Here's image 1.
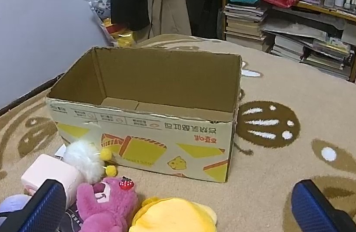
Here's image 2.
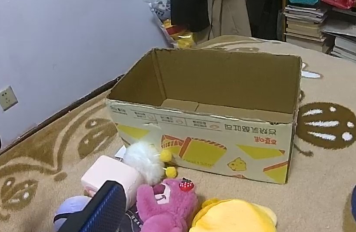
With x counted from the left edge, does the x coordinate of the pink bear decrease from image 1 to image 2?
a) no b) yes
a)
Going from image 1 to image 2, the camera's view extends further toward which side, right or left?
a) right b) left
b)
